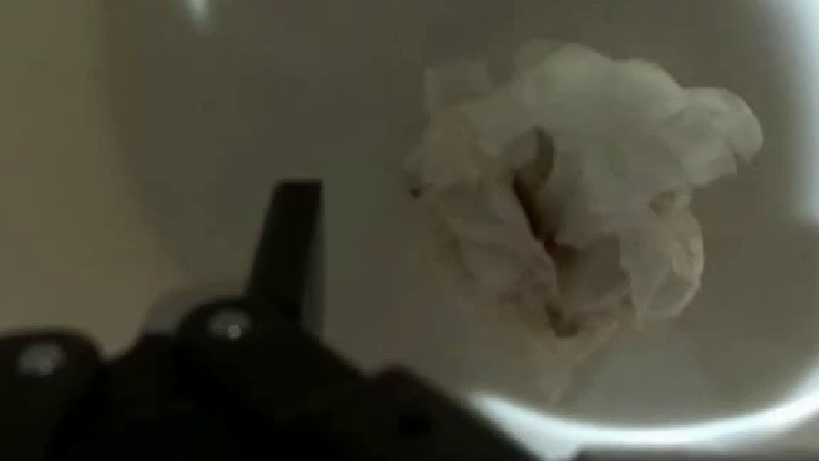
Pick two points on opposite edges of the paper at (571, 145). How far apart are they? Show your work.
Physical size ≈ 5.6 cm
Endpoints: (512, 56), (682, 312)
Size in the image = √((682 − 512)² + (312 − 56)²) = 307 px
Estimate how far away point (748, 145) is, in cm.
17.3
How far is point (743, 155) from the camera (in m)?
0.173
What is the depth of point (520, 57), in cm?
19.9
